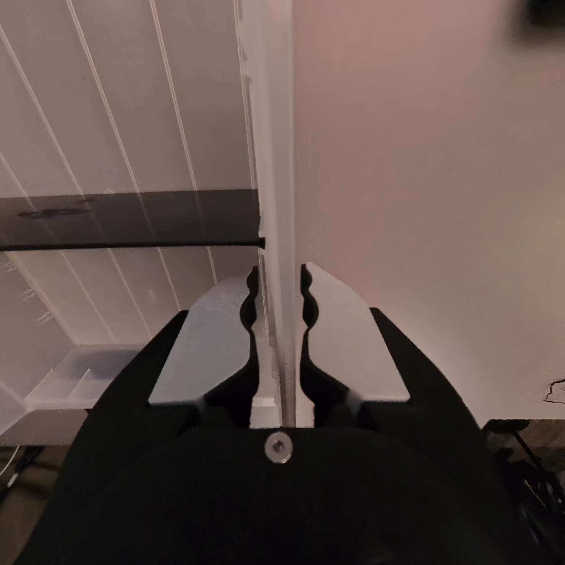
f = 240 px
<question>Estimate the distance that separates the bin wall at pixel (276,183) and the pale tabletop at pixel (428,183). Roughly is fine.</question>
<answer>12 cm</answer>
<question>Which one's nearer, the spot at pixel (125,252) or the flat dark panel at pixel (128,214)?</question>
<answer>the flat dark panel at pixel (128,214)</answer>
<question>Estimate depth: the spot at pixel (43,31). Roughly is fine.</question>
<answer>10 cm</answer>
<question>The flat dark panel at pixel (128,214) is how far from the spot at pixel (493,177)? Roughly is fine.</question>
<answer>20 cm</answer>
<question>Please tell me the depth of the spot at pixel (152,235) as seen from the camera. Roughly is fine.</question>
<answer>10 cm</answer>
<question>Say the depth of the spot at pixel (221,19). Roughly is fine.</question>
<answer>10 cm</answer>
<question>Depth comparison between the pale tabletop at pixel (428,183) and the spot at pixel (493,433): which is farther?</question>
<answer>the spot at pixel (493,433)</answer>
